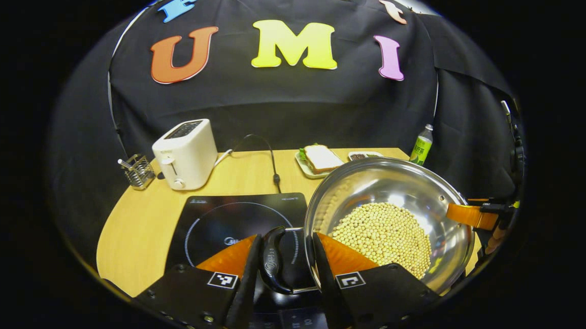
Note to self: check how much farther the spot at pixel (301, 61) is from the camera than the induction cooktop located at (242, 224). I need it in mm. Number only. 257
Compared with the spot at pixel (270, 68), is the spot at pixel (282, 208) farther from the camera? no
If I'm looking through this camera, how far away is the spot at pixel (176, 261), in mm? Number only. 160
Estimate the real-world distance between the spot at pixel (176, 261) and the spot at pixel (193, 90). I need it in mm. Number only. 619
